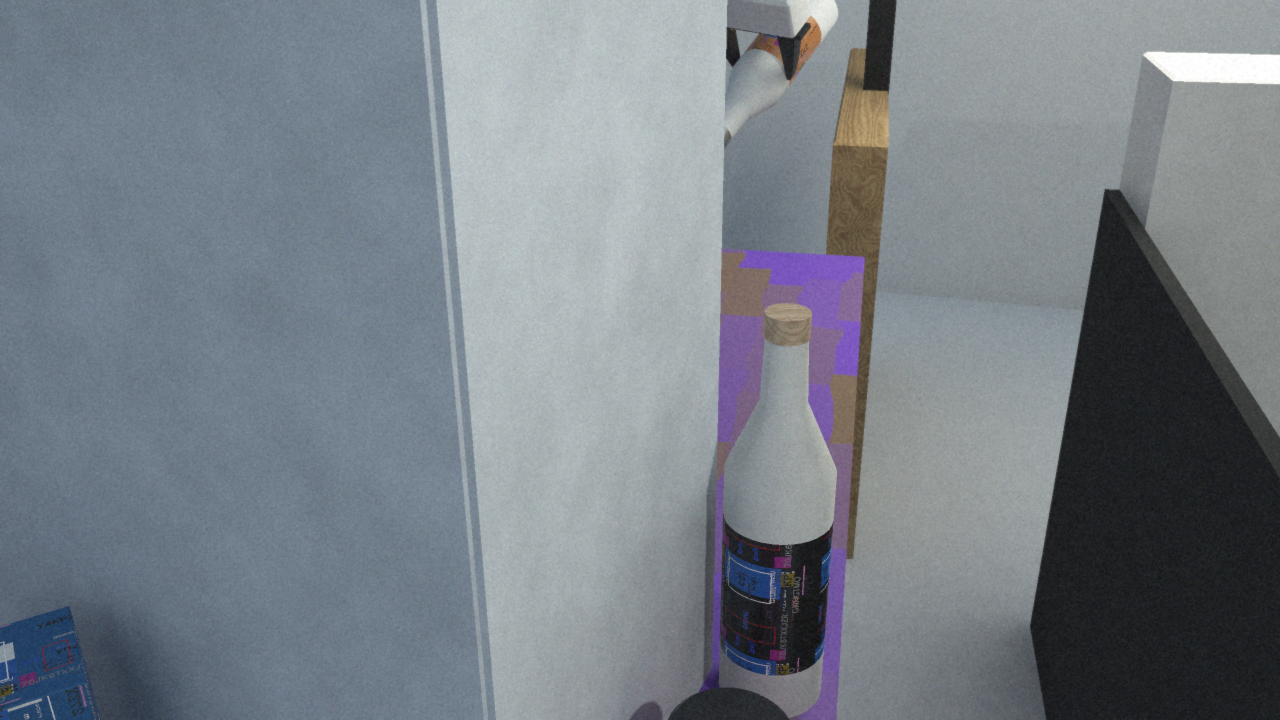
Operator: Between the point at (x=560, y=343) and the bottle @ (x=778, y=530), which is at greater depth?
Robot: the bottle @ (x=778, y=530)
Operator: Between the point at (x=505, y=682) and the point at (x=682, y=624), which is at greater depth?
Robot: the point at (x=682, y=624)
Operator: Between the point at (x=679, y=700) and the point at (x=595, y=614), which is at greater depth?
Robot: the point at (x=679, y=700)
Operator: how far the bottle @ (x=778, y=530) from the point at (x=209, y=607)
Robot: ~35.2 centimeters
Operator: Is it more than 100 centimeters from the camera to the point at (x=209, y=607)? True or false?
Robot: false
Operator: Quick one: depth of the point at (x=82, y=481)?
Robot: ~57.3 centimeters
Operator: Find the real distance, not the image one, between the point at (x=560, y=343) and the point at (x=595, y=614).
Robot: ~17.6 centimeters
